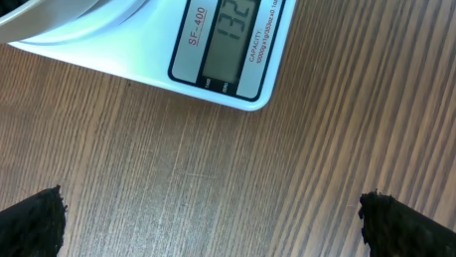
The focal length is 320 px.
How distant is the scale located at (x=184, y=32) from the gripper fingertips? Tell me briefly. Answer: 11.6cm.
